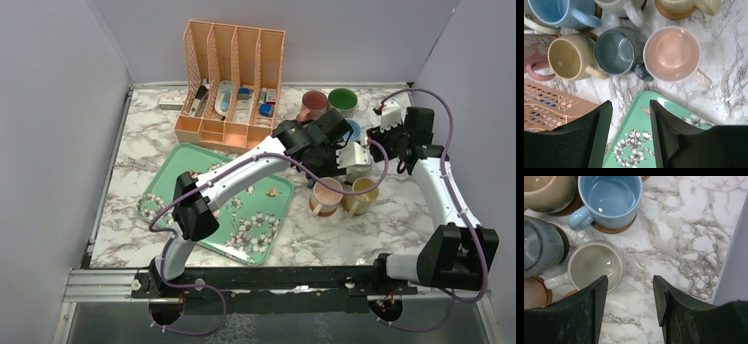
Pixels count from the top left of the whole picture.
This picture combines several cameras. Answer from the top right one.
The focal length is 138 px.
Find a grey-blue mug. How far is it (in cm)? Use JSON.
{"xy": [614, 50], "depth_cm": 31.6}
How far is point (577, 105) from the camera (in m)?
0.384
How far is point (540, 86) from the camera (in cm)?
44.1
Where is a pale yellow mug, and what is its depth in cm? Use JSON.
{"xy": [568, 57], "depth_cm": 32.8}
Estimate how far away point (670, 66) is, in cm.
29.9
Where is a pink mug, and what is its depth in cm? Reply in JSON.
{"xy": [672, 54], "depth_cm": 28.9}
